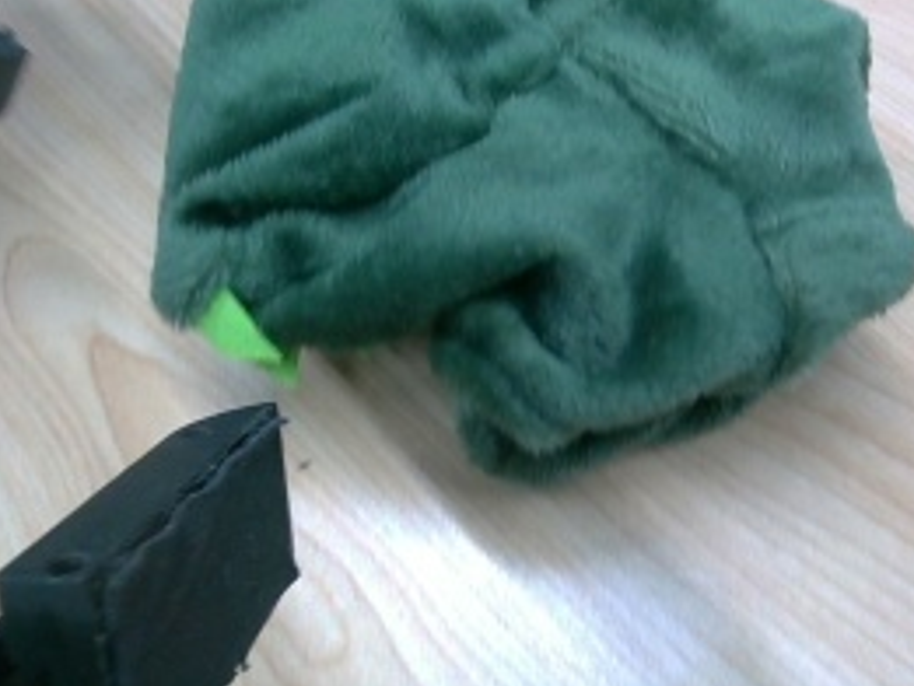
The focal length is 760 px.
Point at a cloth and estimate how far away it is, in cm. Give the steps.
Location: (541, 166)
Opposite edges: (162, 224), (905, 224)
Apparent size = 905 - 162 = 743 px
Real size ~ 14.4 cm
Distance = focal length * real size / apparent size = 760 * 14.4 / 743 = 14.7 cm
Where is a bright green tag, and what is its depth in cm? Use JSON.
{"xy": [225, 327], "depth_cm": 14.2}
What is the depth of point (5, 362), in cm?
17.9
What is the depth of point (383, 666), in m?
0.145
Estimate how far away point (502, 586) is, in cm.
15.3
